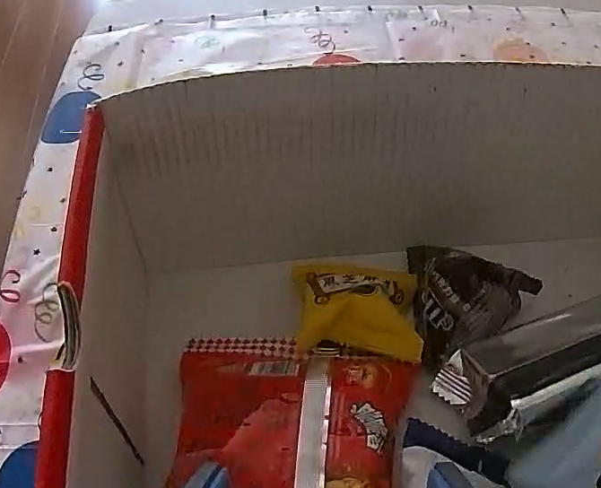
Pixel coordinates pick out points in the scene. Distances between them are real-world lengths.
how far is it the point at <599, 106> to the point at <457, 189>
0.075 m.
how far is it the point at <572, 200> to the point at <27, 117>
1.629 m.
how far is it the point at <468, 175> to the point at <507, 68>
0.057 m.
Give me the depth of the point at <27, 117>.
1.660 m.
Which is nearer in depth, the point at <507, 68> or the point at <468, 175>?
The point at <507, 68>.
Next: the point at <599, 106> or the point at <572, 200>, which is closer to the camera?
The point at <599, 106>.
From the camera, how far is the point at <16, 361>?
0.297 m.
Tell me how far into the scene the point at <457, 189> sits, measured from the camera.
0.300 m.
